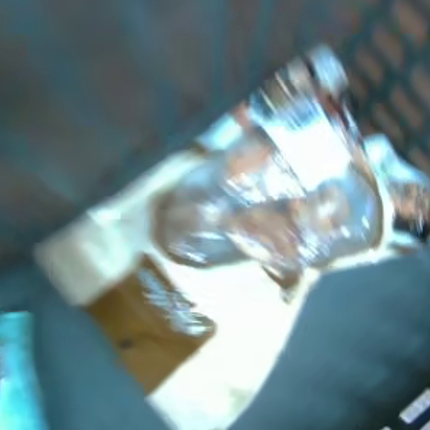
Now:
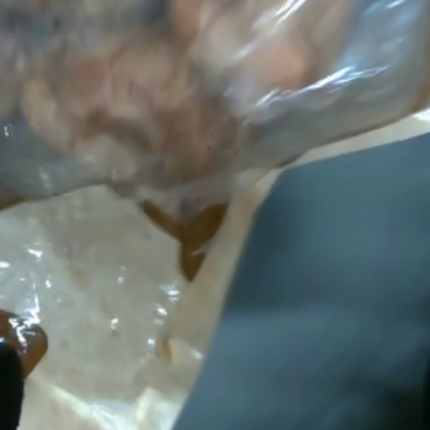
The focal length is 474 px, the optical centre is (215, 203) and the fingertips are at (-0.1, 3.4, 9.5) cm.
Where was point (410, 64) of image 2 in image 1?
[372, 231]
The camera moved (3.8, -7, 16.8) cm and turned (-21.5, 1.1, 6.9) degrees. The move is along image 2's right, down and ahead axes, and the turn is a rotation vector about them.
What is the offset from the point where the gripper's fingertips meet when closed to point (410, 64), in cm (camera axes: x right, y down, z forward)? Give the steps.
In image 1: (372, 231)
Lens distortion: too large to triangulate
Depth ≈ 9.5 cm
Right of the camera = (x − centre x) × depth / focal length = (410 − 215) × 9.5 / 474 = 3.9 cm
Down from the camera = (y − centre y) × depth / focal length = (64 − 203) × 9.5 / 474 = -2.8 cm
Offset = (right, down, depth) − fingertips = (3.9, -2.8, 9.5) − (-0.1, 3.4, 9.5) = (4.0, -6.2, 0.0) cm
Between the fingers? no
